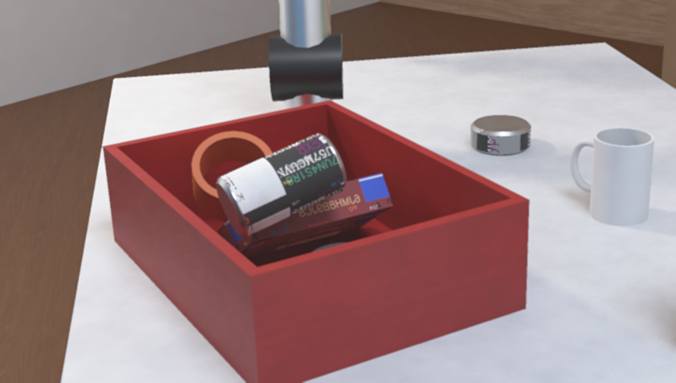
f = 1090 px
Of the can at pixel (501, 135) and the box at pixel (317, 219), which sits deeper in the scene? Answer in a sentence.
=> Given the can at pixel (501, 135) and the box at pixel (317, 219), the farther one from the lens is the can.
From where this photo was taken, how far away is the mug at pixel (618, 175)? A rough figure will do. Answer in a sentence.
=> The distance between the lens and the mug at pixel (618, 175) is 50 inches.
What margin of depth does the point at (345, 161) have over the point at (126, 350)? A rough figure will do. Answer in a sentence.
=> Relative to the point at (126, 350), the point at (345, 161) is further back by 12 inches.
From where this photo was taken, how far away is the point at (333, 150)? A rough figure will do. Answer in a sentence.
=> Measured from the camera, the point at (333, 150) is 44 inches away.
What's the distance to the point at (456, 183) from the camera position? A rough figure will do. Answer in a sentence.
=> Along the camera's viewing axis, the point at (456, 183) is 45 inches out.
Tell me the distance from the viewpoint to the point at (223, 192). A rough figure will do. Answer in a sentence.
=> The point at (223, 192) sits 43 inches from the camera.
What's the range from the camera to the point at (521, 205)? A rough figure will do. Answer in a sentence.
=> From where the picture was taken, the point at (521, 205) is about 42 inches away.
